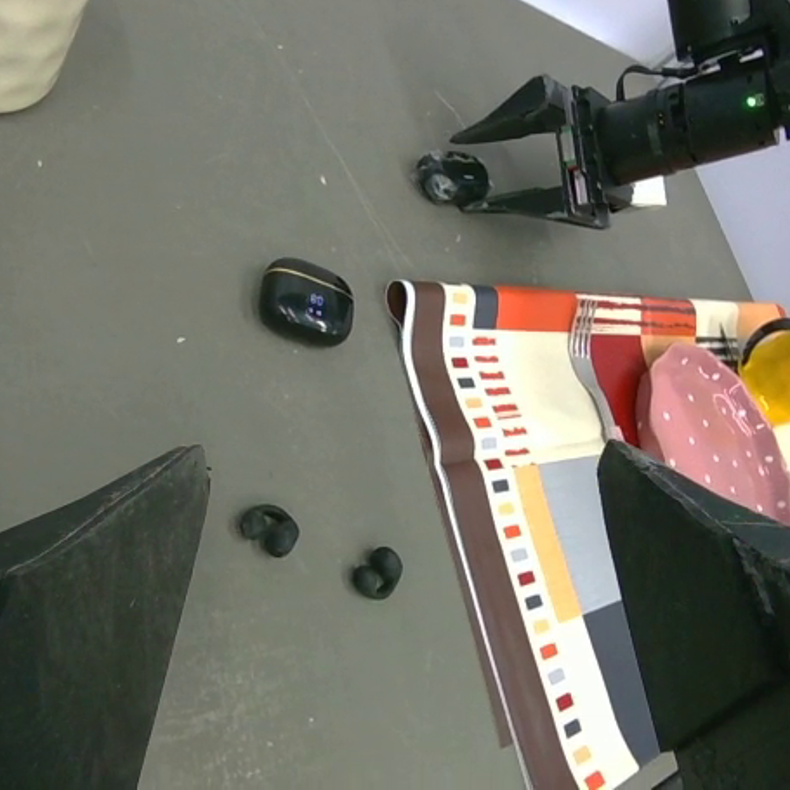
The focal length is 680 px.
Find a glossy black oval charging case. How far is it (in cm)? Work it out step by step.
Location: (304, 299)
Opposite edges: (261, 289), (353, 315)
Size in pixels = sqrt((353 - 261)^2 + (315 - 289)^2) = 96 px
Actual size: about 5.2 cm
Depth = focal length * actual size / size in pixels = 680 * 5.2 / 96 = 36.8 cm
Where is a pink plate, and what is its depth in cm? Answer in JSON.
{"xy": [702, 424], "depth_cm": 58.1}
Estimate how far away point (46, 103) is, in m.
0.337
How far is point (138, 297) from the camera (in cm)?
32.5
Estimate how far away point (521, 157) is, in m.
0.594
